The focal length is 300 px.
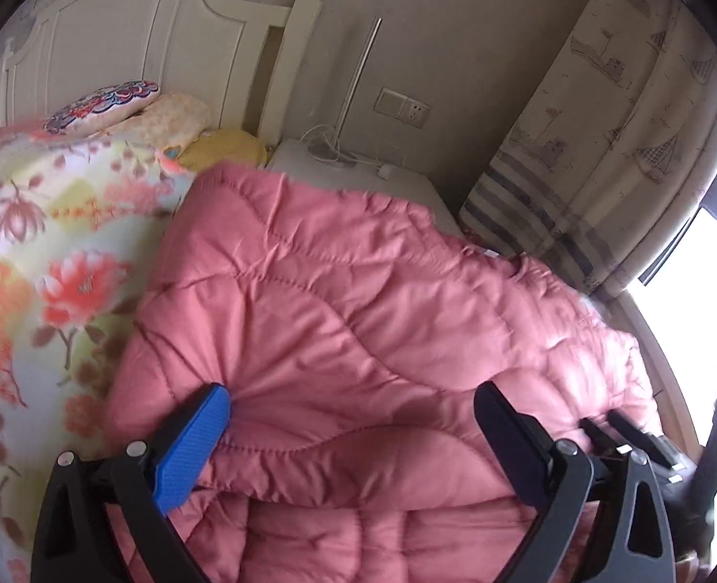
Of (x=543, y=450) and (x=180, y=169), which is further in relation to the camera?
(x=180, y=169)

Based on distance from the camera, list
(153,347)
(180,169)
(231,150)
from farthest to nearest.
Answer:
(231,150) → (180,169) → (153,347)

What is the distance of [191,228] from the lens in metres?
0.130

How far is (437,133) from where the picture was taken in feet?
2.878

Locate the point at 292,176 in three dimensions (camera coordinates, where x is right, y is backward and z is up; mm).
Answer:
(-152, -651, 270)

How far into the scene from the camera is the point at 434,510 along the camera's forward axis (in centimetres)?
10.9

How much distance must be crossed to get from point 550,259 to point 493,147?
0.520m

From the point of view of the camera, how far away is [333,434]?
0.105 m

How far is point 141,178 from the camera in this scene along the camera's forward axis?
0.738ft

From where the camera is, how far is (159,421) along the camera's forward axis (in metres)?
0.078

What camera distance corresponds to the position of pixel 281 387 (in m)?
0.112

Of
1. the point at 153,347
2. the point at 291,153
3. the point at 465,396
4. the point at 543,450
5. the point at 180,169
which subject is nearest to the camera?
the point at 543,450

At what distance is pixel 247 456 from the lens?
94mm

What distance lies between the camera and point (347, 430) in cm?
10.7

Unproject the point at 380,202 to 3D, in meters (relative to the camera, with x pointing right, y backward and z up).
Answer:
(0.021, -0.276, 0.085)

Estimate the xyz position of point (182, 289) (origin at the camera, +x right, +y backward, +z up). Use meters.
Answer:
(-0.074, -0.109, 0.002)

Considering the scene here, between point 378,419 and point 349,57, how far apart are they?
3.108ft

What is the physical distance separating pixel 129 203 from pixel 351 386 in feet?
0.825

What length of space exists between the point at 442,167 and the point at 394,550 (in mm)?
1070

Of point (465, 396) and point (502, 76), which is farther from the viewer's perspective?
point (502, 76)

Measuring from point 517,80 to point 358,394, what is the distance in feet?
3.660

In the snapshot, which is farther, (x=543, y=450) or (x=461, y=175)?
(x=461, y=175)

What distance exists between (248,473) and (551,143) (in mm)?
880
